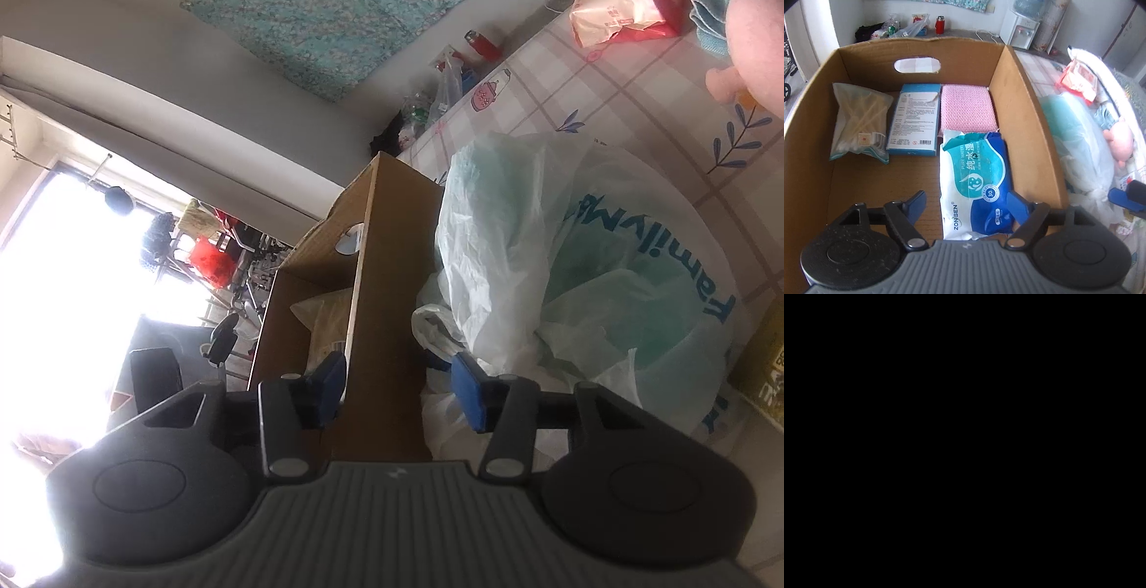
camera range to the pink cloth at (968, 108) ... 253 mm
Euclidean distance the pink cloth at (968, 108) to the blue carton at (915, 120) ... 82 mm
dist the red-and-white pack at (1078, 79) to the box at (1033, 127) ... 349 mm
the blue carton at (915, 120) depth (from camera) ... 239 mm
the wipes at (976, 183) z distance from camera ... 184 mm
